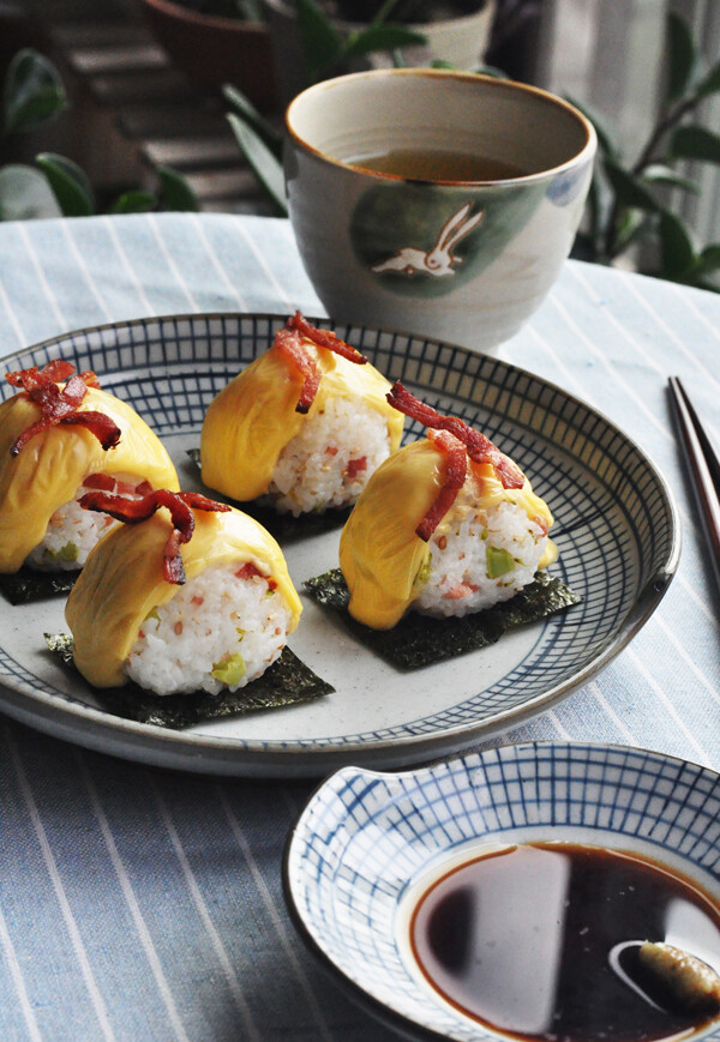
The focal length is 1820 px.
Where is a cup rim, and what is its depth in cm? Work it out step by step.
Pixel: (445, 74)
Edge pixels: (285, 113), (597, 134)
Size in pixels = √((597 - 285)² + (134 - 113)²) = 313 px
Real size ≈ 9.7 cm
Depth = focal length · real size / size in pixels = 1820 · 9.7 / 313 = 56.4 cm
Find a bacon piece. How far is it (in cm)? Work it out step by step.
Pixel: (147, 511)
Edge pixels: (85, 493), (193, 530)
Size in pixels = √((193 - 85)² + (530 - 493)²) = 114 px
Real size ≈ 2.8 cm
Depth = focal length · real size / size in pixels = 1820 · 2.8 / 114 = 44.7 cm
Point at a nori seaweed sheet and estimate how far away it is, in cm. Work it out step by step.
Pixel: (201, 703)
Edge pixels: (64, 664), (330, 693)
Size in pixels = √((330 - 64)² + (693 - 664)²) = 268 px
Real size ≈ 6.5 cm
Depth = focal length · real size / size in pixels = 1820 · 6.5 / 268 = 44.1 cm
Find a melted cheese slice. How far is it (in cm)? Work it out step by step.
Pixel: (144, 583)
Edge pixels: (70, 626), (262, 528)
Size in pixels = √((262 - 70)² + (626 - 528)²) = 216 px
Real size ≈ 5.2 cm
Depth = focal length · real size / size in pixels = 1820 · 5.2 / 216 = 43.8 cm
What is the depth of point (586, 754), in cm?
39.4
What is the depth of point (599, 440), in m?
0.516
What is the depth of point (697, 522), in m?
0.523
